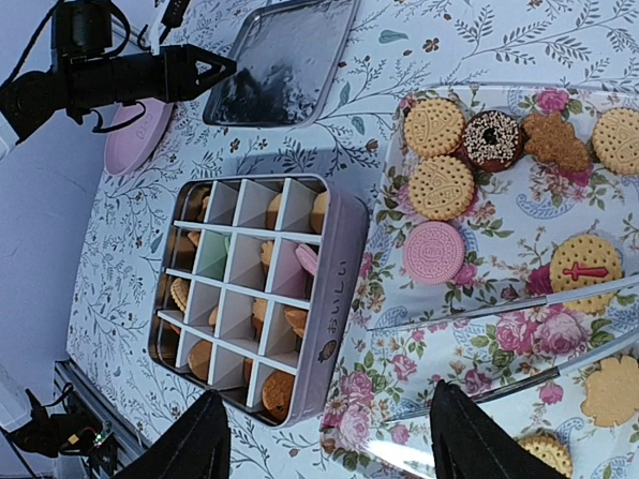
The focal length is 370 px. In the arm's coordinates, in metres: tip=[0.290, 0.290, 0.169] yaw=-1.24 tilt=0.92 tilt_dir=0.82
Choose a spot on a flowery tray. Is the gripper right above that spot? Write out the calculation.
Flowery tray: at (528, 208)
Where the gripper would land: (454, 362)
Offset right in the image: about 0.062 m
Offset up in the image: about 0.094 m
Image right, in the arm's axes = (cos(yaw), sin(yaw)) = (cos(-1.24), sin(-1.24)) = (0.325, -0.946)
Image up, in the arm's axes = (-sin(yaw), cos(yaw)) = (0.946, 0.325)
Move = offset right * image right + offset up * image up = 0.062 * (0.325, -0.946) + 0.094 * (0.946, 0.325) = (0.109, -0.028) m
Goal = tip + move = (0.290, 0.290) + (0.109, -0.028) = (0.399, 0.262) m
Length of the move = sqrt(0.109^2 + (-0.028)^2) = 0.113 m
Lined up (within 0.02 m)? 0.113 >= 0.02, so no
